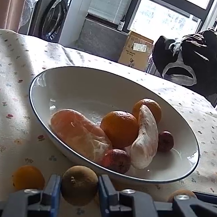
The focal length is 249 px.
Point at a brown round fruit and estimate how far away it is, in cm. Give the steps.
Position in the image: (80, 189)
Edge pixels: (77, 205), (81, 165)
Size in pixels = √((81 - 77)² + (205 - 165)²) = 40 px
Physical size ≈ 2.3 cm
Depth = focal length × physical size / size in pixels = 249 × 2.3 / 40 = 14.3 cm
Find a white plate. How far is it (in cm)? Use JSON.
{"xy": [50, 86], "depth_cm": 29.5}
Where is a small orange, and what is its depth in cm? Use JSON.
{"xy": [27, 178], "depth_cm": 18.6}
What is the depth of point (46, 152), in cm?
23.8
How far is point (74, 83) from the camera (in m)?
0.326
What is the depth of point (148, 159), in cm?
23.8
